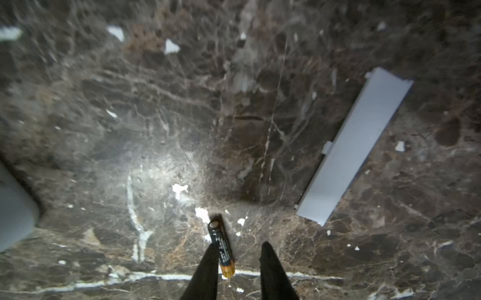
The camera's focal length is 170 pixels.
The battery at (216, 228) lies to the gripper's left.
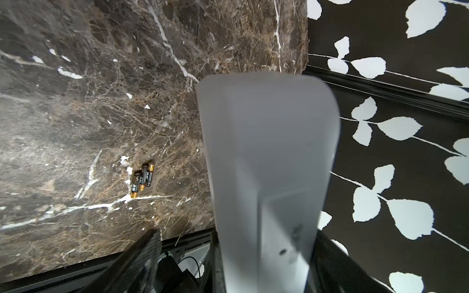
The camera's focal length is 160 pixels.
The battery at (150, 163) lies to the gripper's left.
